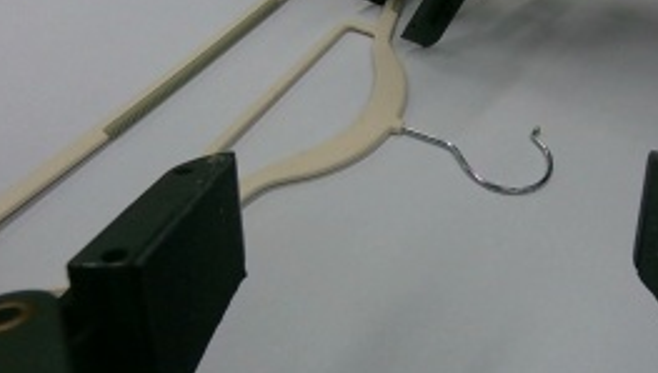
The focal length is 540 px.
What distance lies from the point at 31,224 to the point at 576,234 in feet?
0.767

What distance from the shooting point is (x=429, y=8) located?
0.303 m

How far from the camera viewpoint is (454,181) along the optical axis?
0.838 feet

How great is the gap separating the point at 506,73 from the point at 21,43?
0.284 meters

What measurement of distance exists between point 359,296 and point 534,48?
21.1cm

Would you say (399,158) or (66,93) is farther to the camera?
(66,93)

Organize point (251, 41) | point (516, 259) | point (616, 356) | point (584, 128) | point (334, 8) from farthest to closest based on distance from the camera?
point (334, 8), point (251, 41), point (584, 128), point (516, 259), point (616, 356)

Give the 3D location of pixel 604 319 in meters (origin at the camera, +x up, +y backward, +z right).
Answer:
(-0.053, -0.208, 0.110)

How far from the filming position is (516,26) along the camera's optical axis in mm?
348

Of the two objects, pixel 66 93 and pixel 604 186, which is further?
pixel 66 93

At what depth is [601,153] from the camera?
0.268 meters

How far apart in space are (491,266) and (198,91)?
17.9 centimetres

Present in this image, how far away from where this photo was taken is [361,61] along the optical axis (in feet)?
1.049

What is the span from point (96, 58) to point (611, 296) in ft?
0.963

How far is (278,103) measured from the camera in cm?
29.3

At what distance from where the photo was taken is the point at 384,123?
10.97 inches

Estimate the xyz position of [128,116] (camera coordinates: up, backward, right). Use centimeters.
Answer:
(3.6, -28.3, -9.9)

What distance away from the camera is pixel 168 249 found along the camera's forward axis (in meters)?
0.077

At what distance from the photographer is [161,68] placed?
31.4 centimetres

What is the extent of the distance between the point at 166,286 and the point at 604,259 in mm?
207

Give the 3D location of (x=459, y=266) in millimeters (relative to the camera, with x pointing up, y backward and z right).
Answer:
(-33, -224, 55)

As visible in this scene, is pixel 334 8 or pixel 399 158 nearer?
pixel 399 158

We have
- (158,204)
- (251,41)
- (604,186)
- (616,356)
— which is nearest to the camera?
(158,204)
